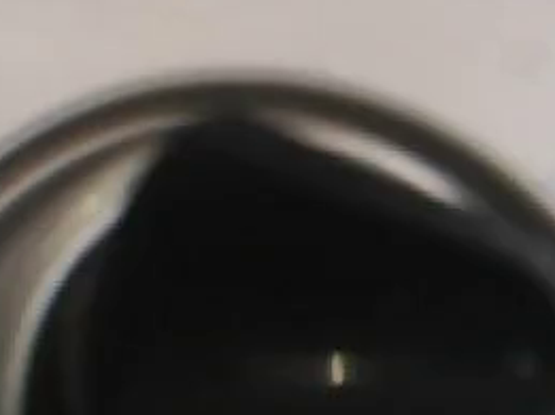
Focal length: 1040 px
The camera depth at point x=45, y=109 is 21 centimeters.
The camera depth at point x=405, y=69 is 22 centimeters.
The camera depth at point x=45, y=124 is 21 centimeters.
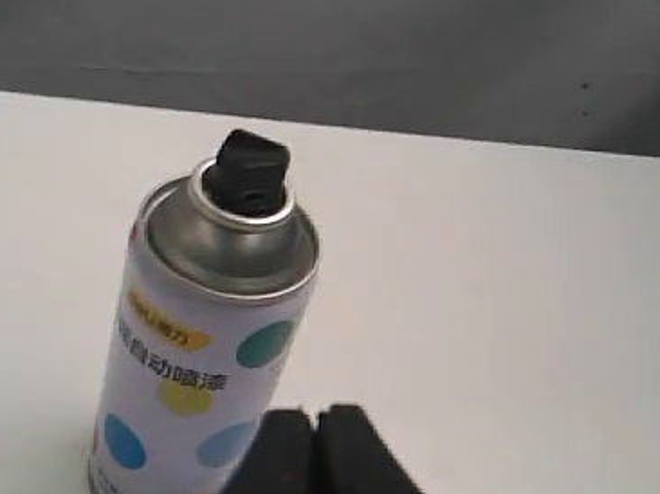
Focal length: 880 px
The camera depth at point x=150, y=392 is 28 centimeters.
The camera depth at point x=359, y=457 is 11 centimeters.
The camera depth at point x=78, y=18 is 76 centimeters.
